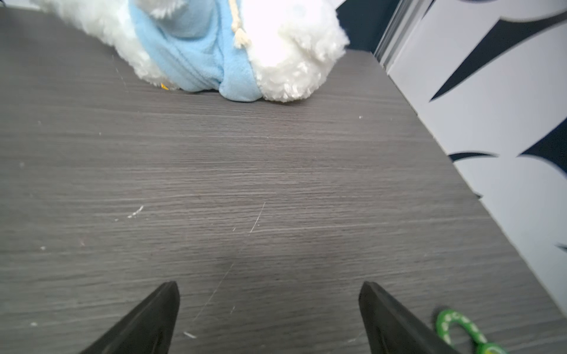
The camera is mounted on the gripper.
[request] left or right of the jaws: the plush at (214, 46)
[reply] I'm going with left.
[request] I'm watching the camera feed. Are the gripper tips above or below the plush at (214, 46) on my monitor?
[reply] The gripper tips appear below the plush at (214, 46) in the 2D image.
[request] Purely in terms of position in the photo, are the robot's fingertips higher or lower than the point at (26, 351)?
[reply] The robot's fingertips are higher in the photo.
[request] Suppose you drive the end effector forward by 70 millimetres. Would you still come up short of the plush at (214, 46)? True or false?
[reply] True.
